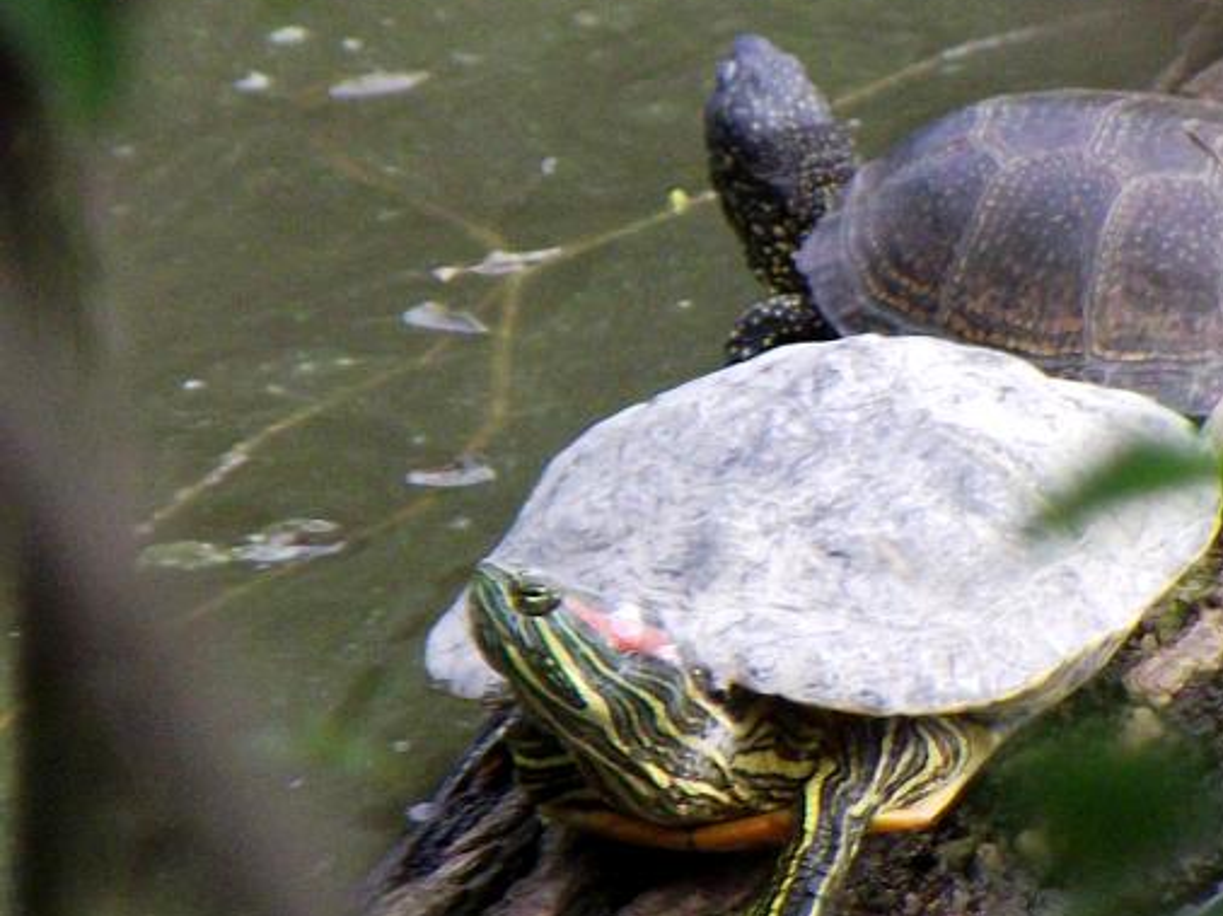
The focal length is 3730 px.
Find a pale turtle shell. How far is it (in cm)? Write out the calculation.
Location: (861, 525)
Opposite edges: (491, 554), (1216, 518)
Span in pixels = sqrt((1216 - 491)**2 + (554 - 518)**2) = 726 px
Actual span ~ 18.0 cm
Depth = focal length * actual span / span in pixels = 3730 * 18.0 / 726 = 92.5 cm
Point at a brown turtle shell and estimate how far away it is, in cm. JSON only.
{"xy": [1103, 240], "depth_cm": 106.3}
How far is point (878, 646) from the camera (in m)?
0.89
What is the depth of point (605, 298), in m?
1.39
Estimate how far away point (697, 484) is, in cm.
94.0
